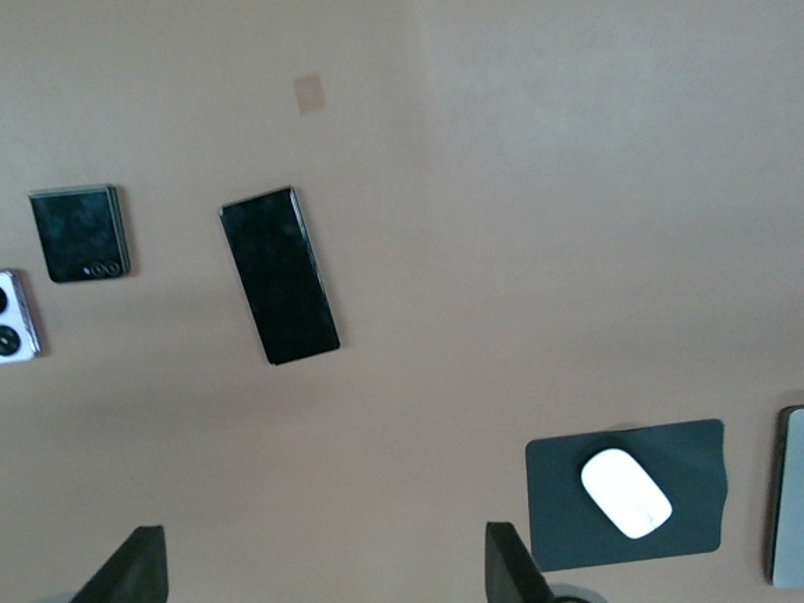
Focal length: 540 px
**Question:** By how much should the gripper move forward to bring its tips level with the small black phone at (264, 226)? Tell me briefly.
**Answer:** 13.3 inches or so.

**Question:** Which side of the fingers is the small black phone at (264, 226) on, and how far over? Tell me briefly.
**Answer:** Estimate: 3.1 inches left.

